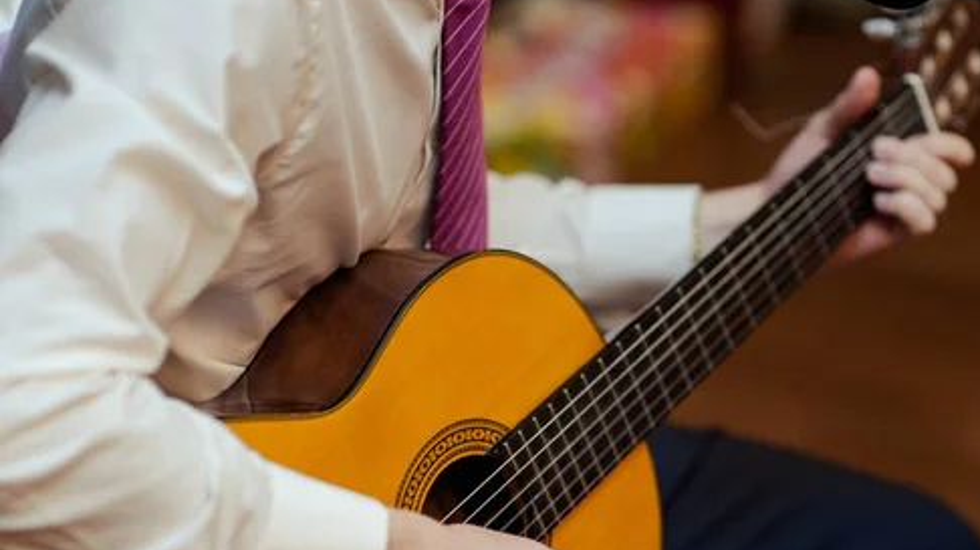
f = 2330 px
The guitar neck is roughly 0.2 feet across.
